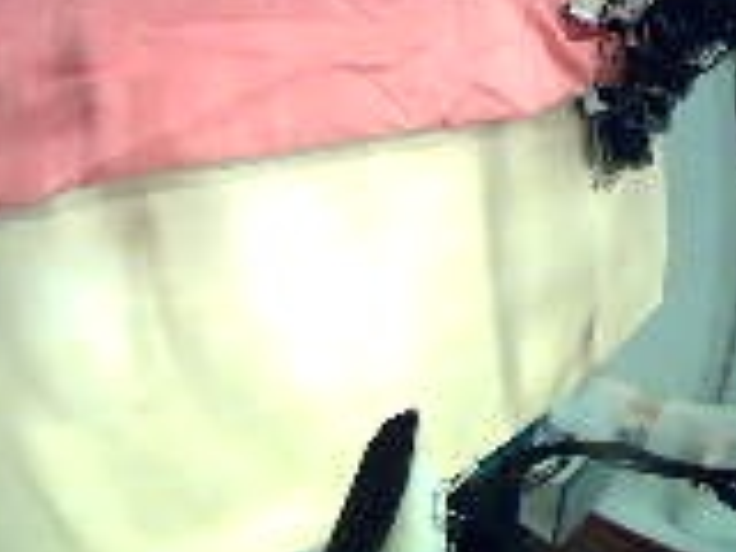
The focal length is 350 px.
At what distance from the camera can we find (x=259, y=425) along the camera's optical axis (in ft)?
0.752

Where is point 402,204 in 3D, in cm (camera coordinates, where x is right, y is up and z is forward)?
(2.5, 5.1, 24.9)

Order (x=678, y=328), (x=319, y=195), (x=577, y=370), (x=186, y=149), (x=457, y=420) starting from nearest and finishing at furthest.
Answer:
(x=186, y=149)
(x=319, y=195)
(x=457, y=420)
(x=577, y=370)
(x=678, y=328)

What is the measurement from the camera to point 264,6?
0.517ft

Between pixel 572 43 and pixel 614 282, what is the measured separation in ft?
1.111

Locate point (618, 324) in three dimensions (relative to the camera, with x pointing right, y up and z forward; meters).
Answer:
(0.393, -0.094, 0.483)

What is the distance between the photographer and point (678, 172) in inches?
31.68

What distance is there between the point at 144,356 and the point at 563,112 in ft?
1.459

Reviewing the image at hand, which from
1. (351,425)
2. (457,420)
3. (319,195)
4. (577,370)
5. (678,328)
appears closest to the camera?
(319,195)

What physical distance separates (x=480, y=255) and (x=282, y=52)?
22.5 cm

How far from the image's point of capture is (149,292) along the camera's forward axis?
180 millimetres

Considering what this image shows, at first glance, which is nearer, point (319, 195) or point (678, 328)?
point (319, 195)

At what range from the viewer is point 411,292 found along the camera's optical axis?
0.268m

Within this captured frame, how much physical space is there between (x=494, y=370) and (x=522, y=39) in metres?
0.329

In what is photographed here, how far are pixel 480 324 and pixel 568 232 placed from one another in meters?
0.163

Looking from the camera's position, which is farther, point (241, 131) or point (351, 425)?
point (351, 425)

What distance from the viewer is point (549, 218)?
342mm

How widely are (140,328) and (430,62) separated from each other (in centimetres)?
26.2

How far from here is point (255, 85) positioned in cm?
16.2

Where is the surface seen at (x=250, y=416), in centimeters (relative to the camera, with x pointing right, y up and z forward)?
(-7.7, -9.6, 22.5)

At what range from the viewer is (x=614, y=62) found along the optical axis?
0.977 feet

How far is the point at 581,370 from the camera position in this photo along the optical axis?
1.441ft

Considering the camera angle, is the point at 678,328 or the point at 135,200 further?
the point at 678,328
